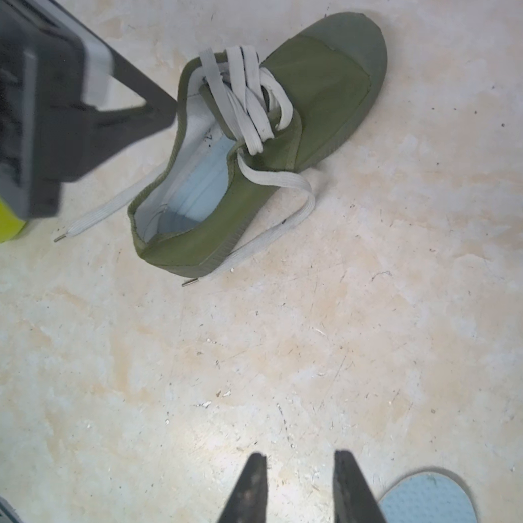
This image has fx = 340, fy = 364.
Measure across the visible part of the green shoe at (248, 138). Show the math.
Actual size ≈ 23.1 cm
Edges: (172, 271), (315, 22)
Size in pixels = √((315 - 172)² + (271 - 22)²) = 287 px
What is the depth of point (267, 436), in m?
0.281
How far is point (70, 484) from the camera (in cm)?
32.4
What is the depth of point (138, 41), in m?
0.383
